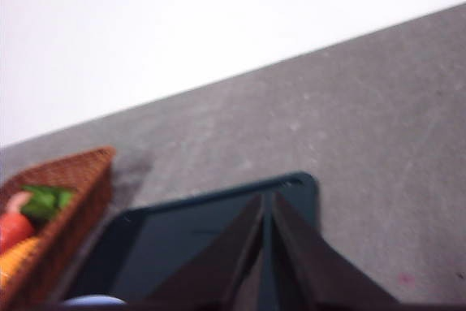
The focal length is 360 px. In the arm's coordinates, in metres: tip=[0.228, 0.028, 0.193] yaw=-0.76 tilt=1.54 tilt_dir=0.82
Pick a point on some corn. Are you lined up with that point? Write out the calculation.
Corn: pixel (14, 253)
Where the gripper would land if it went straight down: below the picture
Error right in the picture ≈ -0.334 m
Error up in the picture ≈ 0.203 m
Picture right, in the arm's axes = (cos(yaw), sin(yaw)) = (cos(-0.76), sin(-0.76)) = (0.725, -0.689)
Picture up, in the arm's axes = (-sin(yaw), cos(yaw)) = (0.689, 0.725)
Move = error right * picture right + error up * picture up = -0.334 * (0.725, -0.689) + 0.203 * (0.689, 0.725) = (-0.102, 0.377) m
Goal = tip + move = (0.228, 0.028) + (-0.102, 0.377) = (0.126, 0.405) m
Distance to move = sqrt((-0.102)^2 + 0.377^2) = 0.391 m
Lined up (within 0.02 m)? 0.391 >= 0.02, so no
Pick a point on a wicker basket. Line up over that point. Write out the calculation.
Wicker basket: pixel (43, 276)
Where the gripper would land if it went straight down: below the picture
Error right in the picture ≈ -0.295 m
Error up in the picture ≈ 0.179 m
Picture right, in the arm's axes = (cos(yaw), sin(yaw)) = (cos(-0.76), sin(-0.76)) = (0.725, -0.689)
Picture up, in the arm's axes = (-sin(yaw), cos(yaw)) = (0.689, 0.725)
Move = error right * picture right + error up * picture up = -0.295 * (0.725, -0.689) + 0.179 * (0.689, 0.725) = (-0.091, 0.333) m
Goal = tip + move = (0.228, 0.028) + (-0.091, 0.333) = (0.137, 0.361) m
Distance to move = sqrt((-0.091)^2 + 0.333^2) = 0.345 m
Already lined up (within 0.02 m)? 0.345 >= 0.02, so no
